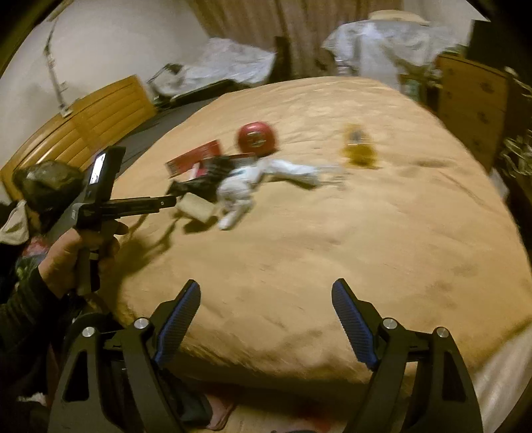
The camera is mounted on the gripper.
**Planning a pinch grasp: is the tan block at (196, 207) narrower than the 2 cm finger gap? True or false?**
false

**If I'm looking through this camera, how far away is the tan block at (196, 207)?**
28.1 cm

